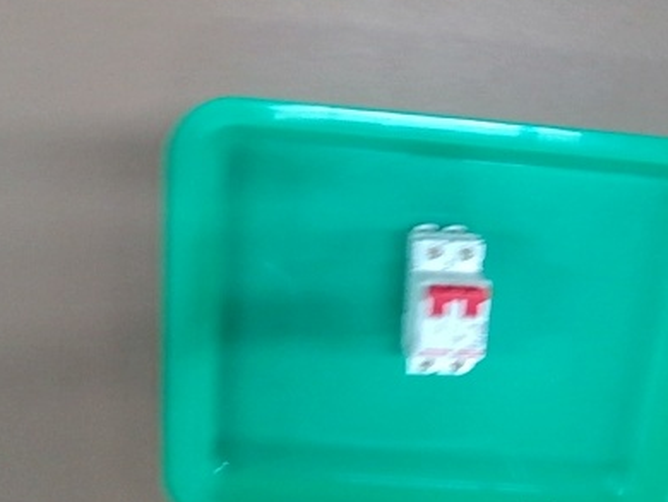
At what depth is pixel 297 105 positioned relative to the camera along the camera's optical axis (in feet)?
1.147

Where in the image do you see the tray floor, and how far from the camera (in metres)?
[283, 381], 0.413 metres

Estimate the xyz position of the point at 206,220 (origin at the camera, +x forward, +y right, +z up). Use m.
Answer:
(0.386, -0.073, 0.017)

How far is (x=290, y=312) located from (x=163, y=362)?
8.5cm

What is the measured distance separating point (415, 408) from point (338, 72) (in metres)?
0.209

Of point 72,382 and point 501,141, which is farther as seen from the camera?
point 72,382

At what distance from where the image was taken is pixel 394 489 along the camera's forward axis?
1.387ft

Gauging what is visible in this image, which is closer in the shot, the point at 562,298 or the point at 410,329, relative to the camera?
the point at 410,329

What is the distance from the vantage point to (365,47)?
14.48 inches

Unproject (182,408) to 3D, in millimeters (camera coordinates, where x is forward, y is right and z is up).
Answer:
(400, -91, -95)

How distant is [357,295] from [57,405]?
0.660ft

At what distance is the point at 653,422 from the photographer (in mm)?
405

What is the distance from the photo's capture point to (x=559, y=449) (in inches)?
16.49

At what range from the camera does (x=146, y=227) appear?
0.394m

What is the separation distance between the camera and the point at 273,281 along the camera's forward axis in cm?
39.9

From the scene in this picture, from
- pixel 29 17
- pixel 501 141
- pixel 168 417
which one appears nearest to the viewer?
pixel 501 141

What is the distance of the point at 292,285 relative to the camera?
39.9cm

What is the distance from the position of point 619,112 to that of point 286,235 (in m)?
0.203
